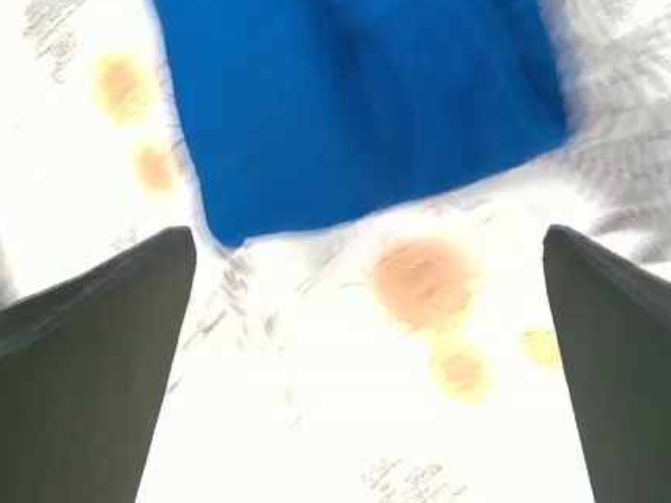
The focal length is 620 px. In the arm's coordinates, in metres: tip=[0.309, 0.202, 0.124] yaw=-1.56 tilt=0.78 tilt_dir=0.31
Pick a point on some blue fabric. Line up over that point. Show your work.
Blue fabric: at (358, 37)
Spot straight below the gripper: (443, 176)
Gap right in the picture ≈ -0.032 m
Gap up in the picture ≈ 0.054 m
Picture right, in the arm's axes = (cos(yaw), sin(yaw)) = (cos(-1.56), sin(-1.56)) = (0.011, -1.000)
Picture up, in the arm's axes = (-sin(yaw), cos(yaw)) = (1.000, 0.011)
Move = gap right × picture right + gap up × picture up = -0.032 × (0.011, -1.000) + 0.054 × (1.000, 0.011) = (0.054, 0.033) m
Goal = tip + move = (0.309, 0.202) + (0.054, 0.033) = (0.363, 0.235) m
Length of the move = √(0.054² + 0.033²) = 0.063 m
Lined up already (within 0.02 m)? 0.063 ≥ 0.02, so no
